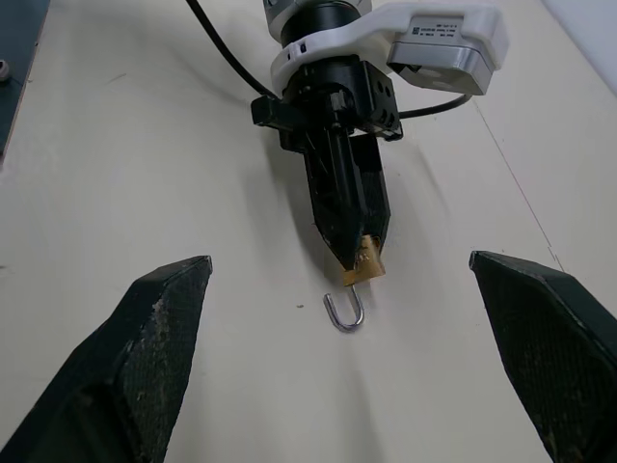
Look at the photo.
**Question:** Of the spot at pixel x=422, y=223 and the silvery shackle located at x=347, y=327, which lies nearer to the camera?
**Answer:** the silvery shackle located at x=347, y=327

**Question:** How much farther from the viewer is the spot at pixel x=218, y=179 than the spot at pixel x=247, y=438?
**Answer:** 0.059 m

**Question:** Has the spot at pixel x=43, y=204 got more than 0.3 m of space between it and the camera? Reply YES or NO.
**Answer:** NO

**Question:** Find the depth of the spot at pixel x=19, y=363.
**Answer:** 0.141 m

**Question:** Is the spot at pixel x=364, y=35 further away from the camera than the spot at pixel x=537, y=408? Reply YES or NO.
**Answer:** YES

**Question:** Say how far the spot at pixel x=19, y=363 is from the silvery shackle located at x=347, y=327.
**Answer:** 0.145 m

